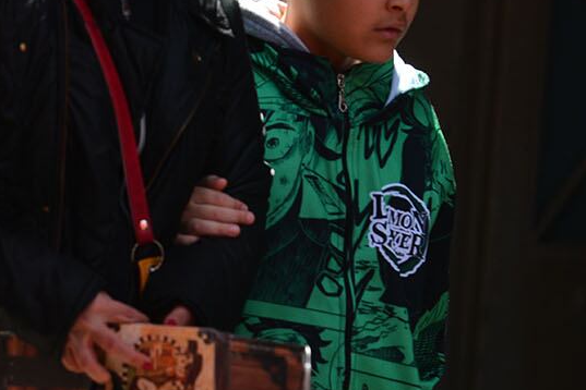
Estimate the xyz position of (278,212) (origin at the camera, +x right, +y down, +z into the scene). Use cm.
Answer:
(-2, 3, 644)

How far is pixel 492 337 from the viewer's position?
12.4 metres

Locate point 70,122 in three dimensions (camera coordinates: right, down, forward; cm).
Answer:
(-28, -9, 549)

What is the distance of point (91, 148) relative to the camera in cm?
549

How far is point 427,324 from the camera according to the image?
6.66m

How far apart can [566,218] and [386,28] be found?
19.7 ft

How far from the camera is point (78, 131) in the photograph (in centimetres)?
549

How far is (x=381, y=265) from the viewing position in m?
6.47

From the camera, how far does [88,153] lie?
549 centimetres

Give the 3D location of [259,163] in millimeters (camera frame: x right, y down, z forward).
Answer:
(-47, -43, 5989)

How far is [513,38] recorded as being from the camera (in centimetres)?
1209

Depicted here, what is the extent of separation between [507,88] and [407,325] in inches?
224

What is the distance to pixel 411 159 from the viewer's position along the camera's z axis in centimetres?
661

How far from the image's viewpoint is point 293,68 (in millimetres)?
6598

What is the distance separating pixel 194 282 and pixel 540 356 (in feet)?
22.6

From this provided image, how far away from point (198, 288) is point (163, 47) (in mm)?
324

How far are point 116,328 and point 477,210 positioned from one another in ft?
22.9
